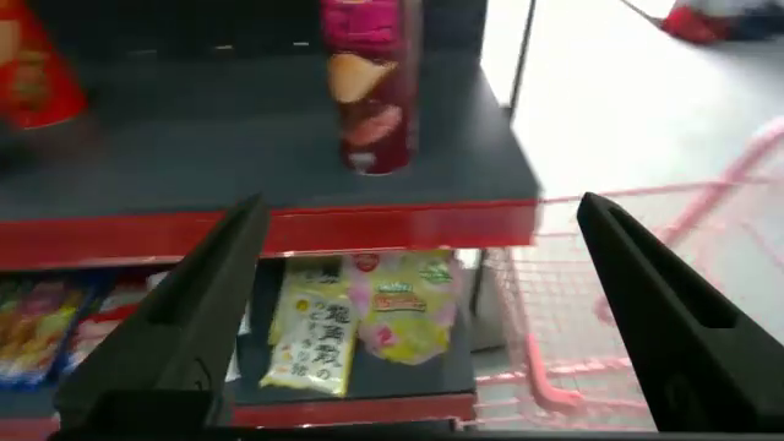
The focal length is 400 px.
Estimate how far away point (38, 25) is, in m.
0.380
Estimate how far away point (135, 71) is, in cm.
50.6
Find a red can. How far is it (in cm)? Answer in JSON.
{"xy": [371, 26], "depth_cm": 24.2}
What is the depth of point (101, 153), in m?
0.373
